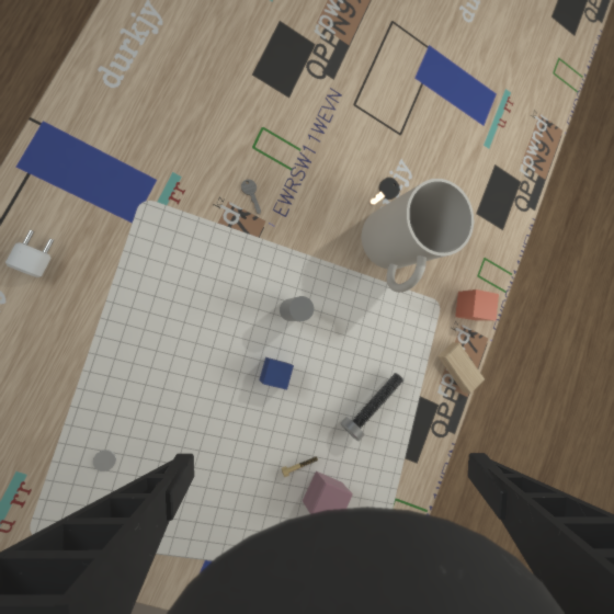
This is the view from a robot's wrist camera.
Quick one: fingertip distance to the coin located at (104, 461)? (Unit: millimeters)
approximately 357 mm

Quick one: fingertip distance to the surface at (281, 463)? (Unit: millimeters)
approximately 342 mm

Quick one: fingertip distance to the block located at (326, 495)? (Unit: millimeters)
approximately 328 mm

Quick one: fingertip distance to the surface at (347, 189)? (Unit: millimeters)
approximately 411 mm

